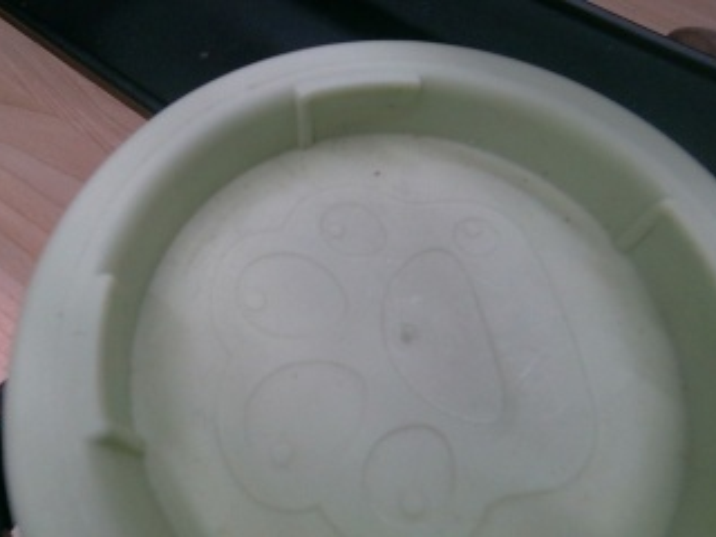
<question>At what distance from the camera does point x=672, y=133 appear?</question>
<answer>The depth is 22.6 cm.</answer>
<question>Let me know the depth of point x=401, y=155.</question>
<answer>10.9 cm.</answer>
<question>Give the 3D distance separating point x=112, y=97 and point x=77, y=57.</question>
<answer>Around 2.1 cm.</answer>
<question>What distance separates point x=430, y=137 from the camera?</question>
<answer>11.3 cm, roughly.</answer>
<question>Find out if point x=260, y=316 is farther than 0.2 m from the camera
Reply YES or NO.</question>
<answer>NO.</answer>
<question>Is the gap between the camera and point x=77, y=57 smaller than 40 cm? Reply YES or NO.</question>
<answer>YES.</answer>
